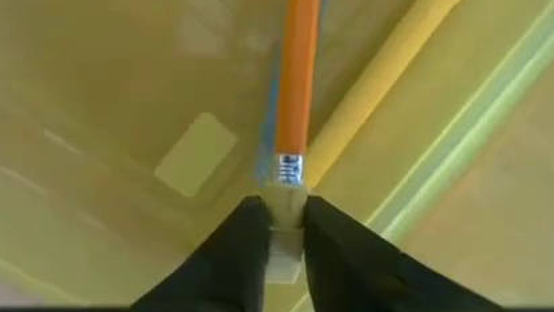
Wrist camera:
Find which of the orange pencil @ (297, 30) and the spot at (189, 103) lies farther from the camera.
the spot at (189, 103)
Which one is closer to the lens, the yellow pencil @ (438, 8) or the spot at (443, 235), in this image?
the yellow pencil @ (438, 8)
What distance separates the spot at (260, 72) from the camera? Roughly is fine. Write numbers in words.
five inches
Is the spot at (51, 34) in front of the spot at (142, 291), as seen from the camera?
yes
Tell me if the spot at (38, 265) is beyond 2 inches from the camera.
yes
